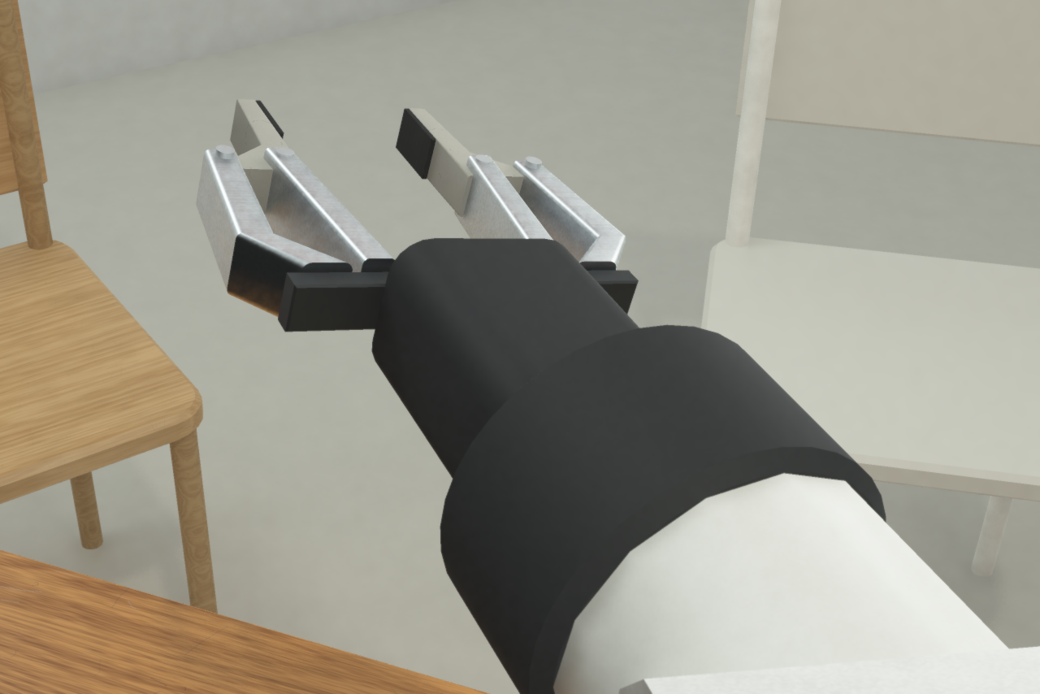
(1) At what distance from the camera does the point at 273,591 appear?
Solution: approx. 1.90 m
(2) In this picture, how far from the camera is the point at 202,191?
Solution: approx. 0.35 m
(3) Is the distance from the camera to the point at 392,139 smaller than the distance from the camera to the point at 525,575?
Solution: no
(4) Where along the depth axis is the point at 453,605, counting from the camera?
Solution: approx. 1.89 m
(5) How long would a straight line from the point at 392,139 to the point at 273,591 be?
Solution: approx. 1.33 m
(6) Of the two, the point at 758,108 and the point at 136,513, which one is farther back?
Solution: the point at 136,513
